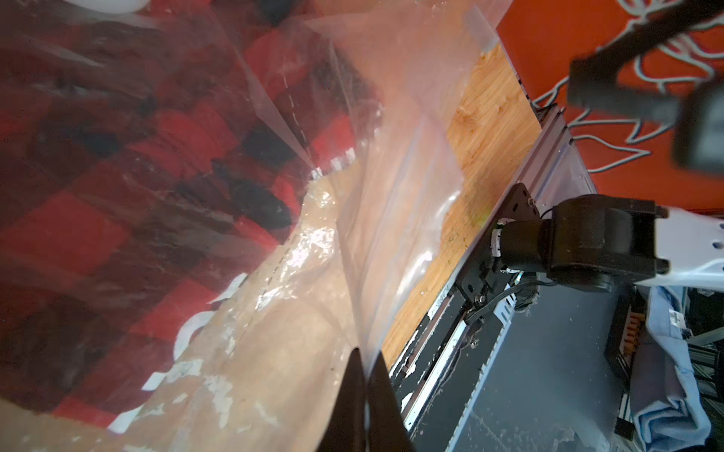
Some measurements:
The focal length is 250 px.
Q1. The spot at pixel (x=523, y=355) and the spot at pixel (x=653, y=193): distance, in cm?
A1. 40.5 centimetres.

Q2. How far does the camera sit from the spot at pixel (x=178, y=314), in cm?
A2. 16.2 centimetres.

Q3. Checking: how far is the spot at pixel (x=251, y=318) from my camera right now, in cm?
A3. 20.3 centimetres.

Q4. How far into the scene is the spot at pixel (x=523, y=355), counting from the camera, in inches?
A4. 14.6 inches.

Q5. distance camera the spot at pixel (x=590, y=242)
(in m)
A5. 0.251 metres.

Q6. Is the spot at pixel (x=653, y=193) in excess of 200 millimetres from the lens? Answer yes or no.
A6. Yes.

